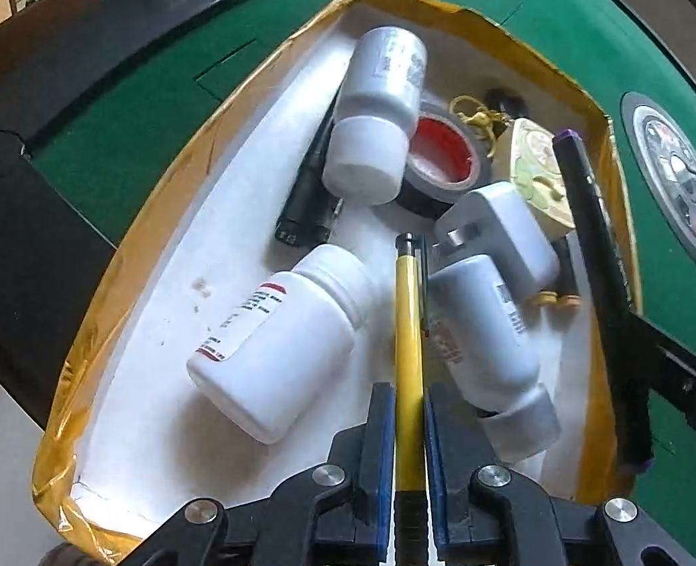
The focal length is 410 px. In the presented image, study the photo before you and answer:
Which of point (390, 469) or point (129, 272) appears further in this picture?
point (129, 272)

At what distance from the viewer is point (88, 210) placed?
0.472ft

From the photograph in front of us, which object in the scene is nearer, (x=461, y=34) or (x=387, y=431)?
(x=387, y=431)

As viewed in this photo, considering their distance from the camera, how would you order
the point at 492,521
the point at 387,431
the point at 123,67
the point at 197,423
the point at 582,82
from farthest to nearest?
the point at 582,82, the point at 123,67, the point at 197,423, the point at 387,431, the point at 492,521

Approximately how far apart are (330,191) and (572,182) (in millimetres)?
93

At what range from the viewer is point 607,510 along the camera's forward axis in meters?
0.059

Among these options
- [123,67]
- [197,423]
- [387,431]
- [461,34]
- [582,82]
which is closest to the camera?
[387,431]

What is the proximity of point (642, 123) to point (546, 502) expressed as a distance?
43.5 centimetres

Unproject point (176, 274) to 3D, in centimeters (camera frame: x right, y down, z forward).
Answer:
(-6.3, -0.3, 14.2)

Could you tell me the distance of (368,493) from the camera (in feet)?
0.249

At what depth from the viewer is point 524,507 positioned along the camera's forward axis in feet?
0.213

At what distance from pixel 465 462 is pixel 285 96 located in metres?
0.173

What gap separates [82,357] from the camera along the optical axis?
0.091 metres

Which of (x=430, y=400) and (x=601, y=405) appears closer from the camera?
(x=430, y=400)

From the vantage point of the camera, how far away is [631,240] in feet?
0.567

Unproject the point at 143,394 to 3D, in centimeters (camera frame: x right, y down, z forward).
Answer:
(-7.1, 3.7, 12.5)

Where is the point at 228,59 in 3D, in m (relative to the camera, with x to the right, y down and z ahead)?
(-0.066, -0.115, 0.186)

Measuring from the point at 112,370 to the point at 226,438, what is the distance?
0.150ft

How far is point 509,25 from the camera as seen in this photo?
292mm

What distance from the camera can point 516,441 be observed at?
0.131 metres

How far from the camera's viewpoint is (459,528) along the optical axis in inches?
2.63

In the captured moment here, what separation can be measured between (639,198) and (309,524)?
0.347 meters

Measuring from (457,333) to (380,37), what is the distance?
0.409ft
